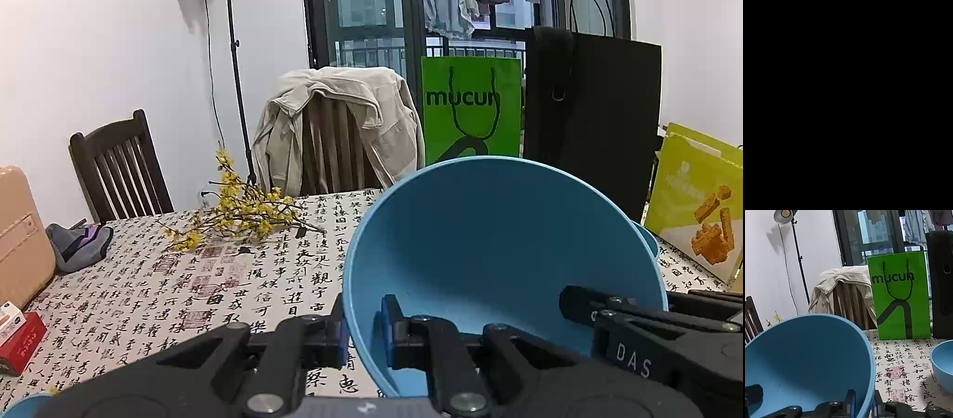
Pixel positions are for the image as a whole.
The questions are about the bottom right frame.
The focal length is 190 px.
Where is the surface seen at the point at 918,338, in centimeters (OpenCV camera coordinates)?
(22.5, 7.5, 58.1)

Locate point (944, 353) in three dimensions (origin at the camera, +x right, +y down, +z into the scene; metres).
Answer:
(0.207, 0.081, 0.366)

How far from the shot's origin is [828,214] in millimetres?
1867

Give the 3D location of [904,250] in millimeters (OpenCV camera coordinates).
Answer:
(592, -722, 1950)

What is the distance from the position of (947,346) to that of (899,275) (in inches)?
10.44

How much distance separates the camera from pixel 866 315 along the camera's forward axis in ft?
4.467

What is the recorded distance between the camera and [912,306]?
0.559 metres

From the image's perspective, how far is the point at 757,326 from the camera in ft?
4.245

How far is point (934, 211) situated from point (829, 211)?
153.1cm

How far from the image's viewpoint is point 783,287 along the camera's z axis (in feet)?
6.203

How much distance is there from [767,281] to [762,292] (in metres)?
0.131

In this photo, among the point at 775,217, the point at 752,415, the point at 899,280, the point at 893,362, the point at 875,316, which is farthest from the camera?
the point at 775,217

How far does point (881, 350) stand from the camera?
0.556 meters

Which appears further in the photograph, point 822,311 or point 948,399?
point 822,311

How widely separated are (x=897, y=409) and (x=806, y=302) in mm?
1922

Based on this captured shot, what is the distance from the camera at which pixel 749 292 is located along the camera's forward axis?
1.337 metres

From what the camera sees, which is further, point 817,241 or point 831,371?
point 817,241

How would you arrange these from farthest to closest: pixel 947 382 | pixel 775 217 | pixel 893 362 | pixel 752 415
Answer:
pixel 775 217, pixel 893 362, pixel 947 382, pixel 752 415

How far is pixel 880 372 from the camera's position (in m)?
0.441

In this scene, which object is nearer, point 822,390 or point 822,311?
point 822,390

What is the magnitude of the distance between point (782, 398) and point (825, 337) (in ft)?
0.264

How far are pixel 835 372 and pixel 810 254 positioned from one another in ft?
6.109

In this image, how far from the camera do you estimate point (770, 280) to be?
1.662 metres
